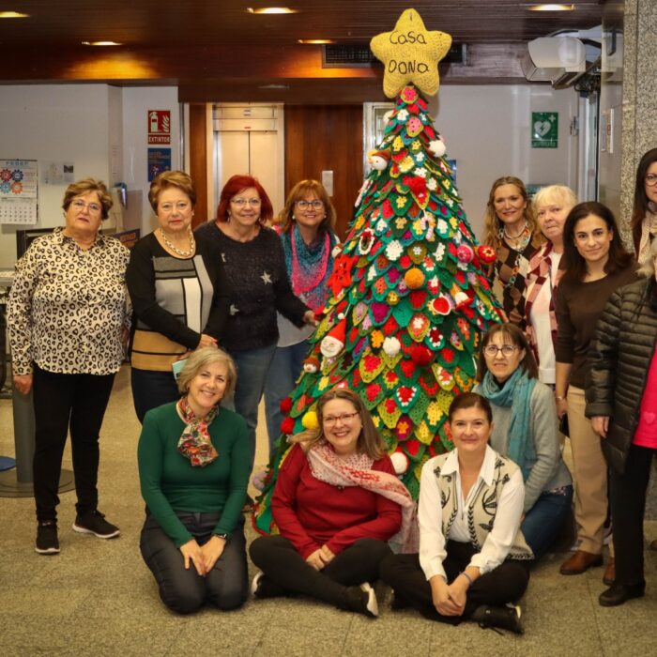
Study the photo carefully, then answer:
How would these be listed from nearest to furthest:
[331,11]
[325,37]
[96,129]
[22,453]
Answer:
[22,453], [331,11], [325,37], [96,129]

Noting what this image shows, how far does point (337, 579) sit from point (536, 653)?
2.34 ft

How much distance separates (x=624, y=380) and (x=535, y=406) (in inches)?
21.1

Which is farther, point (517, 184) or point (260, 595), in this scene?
point (517, 184)

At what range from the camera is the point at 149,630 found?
3436 mm

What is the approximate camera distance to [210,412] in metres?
3.78

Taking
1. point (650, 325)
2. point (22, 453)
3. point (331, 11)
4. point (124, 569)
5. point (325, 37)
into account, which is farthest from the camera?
point (325, 37)

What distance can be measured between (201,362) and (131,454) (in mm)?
2153

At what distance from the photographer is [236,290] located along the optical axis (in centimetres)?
441

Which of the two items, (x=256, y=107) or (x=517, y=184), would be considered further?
(x=256, y=107)

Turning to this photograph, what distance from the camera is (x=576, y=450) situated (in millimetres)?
3932

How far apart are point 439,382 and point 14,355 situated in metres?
1.63

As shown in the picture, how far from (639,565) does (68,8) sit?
14.3 feet

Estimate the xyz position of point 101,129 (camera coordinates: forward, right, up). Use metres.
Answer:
(8.58, -1.79, 1.58)

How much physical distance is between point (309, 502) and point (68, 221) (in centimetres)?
142

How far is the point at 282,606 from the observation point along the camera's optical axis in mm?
3607

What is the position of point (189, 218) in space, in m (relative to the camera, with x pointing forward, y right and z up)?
(4.15, -0.53, 0.42)

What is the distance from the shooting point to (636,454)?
11.2 ft

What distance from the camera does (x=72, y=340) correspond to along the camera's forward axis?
408cm

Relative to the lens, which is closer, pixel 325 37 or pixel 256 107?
pixel 325 37

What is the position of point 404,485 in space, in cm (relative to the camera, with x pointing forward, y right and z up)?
(380, 26, -55)

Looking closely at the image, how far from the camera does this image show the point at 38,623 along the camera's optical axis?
3.50 meters

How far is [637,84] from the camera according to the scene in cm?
448
